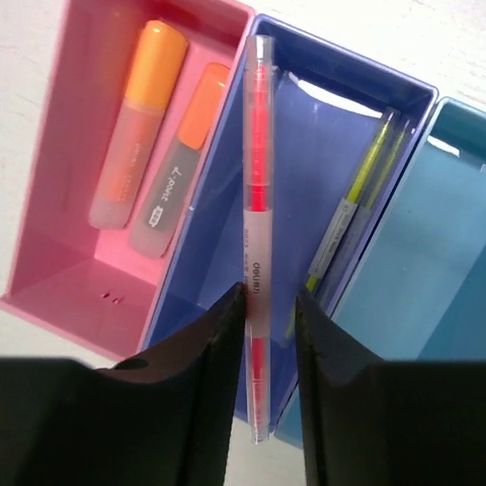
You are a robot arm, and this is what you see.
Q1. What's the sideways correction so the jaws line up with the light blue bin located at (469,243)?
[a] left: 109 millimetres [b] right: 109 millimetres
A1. [b] right: 109 millimetres

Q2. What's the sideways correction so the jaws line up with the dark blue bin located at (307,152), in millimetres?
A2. right: 17 millimetres

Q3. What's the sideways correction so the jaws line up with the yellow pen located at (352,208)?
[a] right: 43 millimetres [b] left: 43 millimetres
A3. [a] right: 43 millimetres

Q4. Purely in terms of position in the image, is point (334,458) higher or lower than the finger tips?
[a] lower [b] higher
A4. [a] lower

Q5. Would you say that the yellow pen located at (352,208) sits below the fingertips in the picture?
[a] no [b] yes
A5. [a] no

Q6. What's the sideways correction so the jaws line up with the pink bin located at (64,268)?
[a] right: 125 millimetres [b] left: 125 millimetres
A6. [b] left: 125 millimetres

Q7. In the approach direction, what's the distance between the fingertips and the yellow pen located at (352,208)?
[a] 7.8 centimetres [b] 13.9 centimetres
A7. [a] 7.8 centimetres

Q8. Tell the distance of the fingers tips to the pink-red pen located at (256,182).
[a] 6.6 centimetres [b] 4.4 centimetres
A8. [b] 4.4 centimetres

